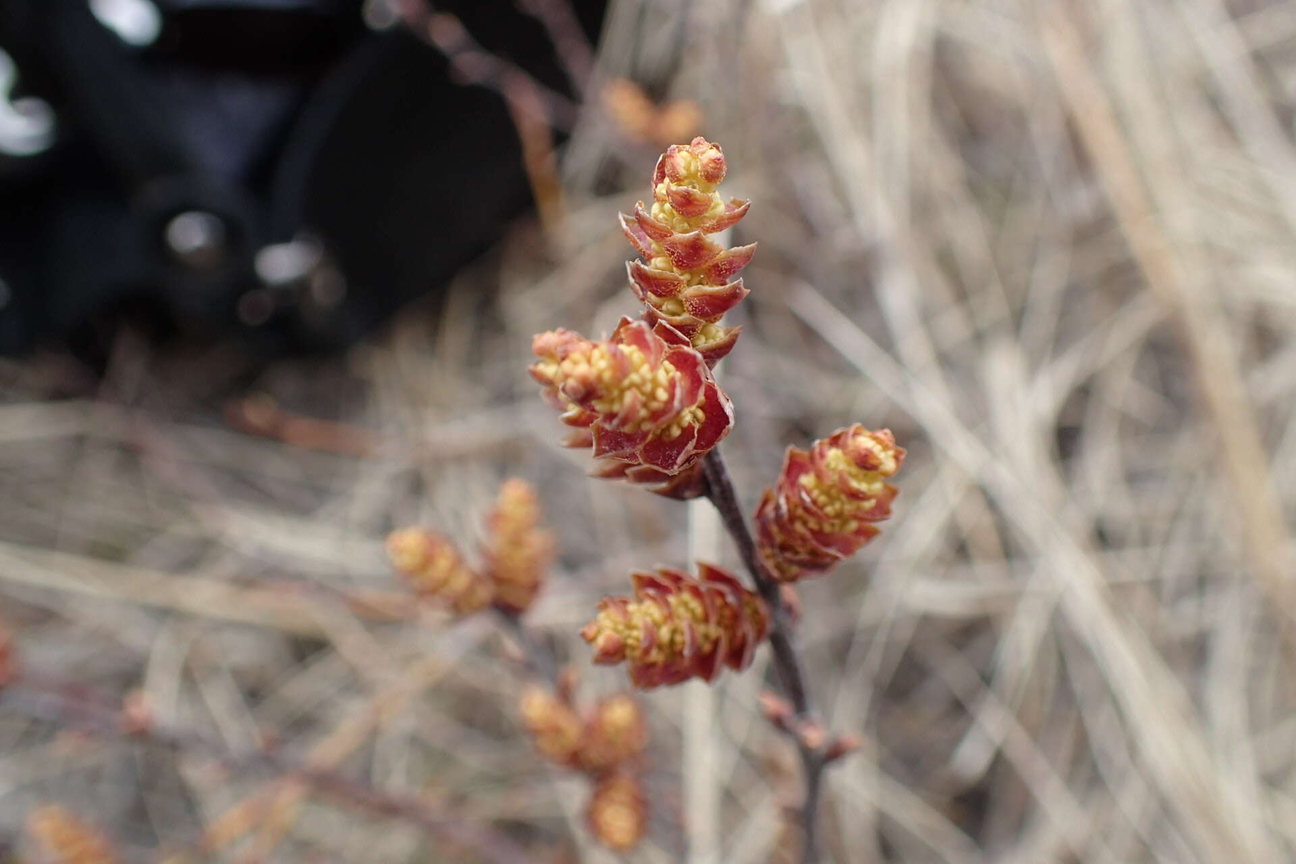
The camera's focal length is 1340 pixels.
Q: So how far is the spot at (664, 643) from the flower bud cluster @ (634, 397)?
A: 2.6 cm
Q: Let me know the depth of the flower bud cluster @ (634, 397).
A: 7.8 cm
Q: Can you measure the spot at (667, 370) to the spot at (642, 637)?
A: 2.4 cm
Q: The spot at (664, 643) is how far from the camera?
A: 9.7 cm
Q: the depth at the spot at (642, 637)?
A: 9.5 cm
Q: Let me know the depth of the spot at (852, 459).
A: 9.1 cm
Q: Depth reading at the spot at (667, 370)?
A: 8.0 cm
